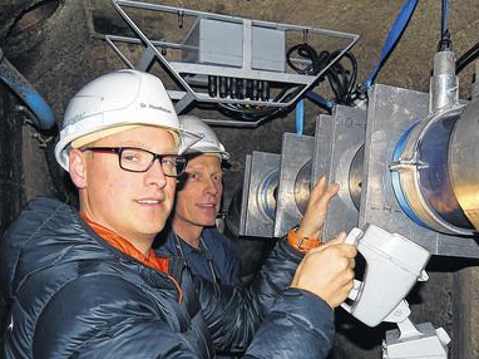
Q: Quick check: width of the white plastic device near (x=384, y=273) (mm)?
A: 169 millimetres, roughly.
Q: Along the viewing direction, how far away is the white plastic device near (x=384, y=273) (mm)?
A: 1434 millimetres.
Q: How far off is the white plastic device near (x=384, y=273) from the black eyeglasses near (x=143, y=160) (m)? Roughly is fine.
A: Best guess: 0.53 metres.
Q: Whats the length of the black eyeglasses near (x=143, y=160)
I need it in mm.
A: Maybe 211 millimetres.
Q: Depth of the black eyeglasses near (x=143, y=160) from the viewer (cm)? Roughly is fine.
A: 154 centimetres.
